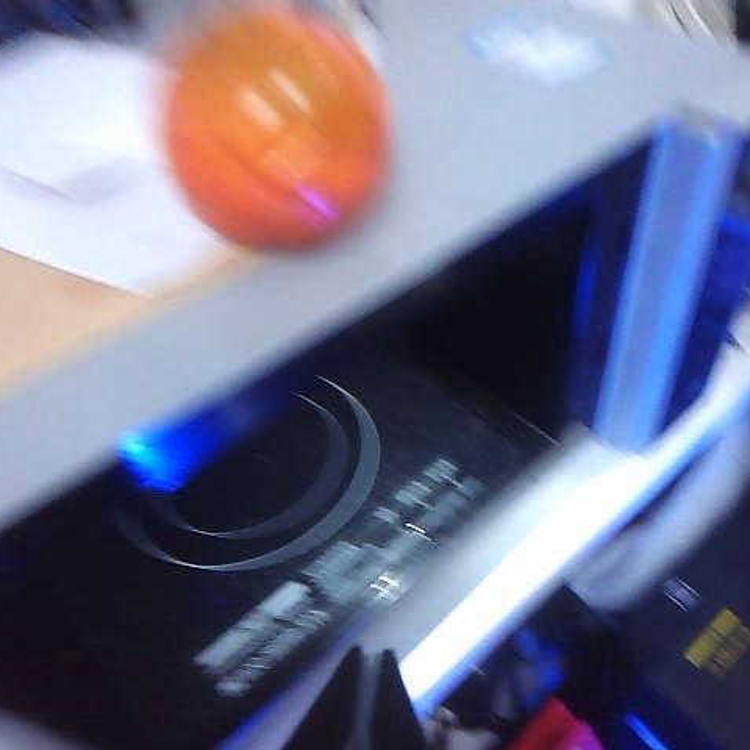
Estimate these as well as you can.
Q1. Relative to the fingertips, is the black induction cooktop near (x=139, y=616) or the small shiny orange near (x=275, y=105) nearer?
A. the small shiny orange B. the black induction cooktop
A1. A

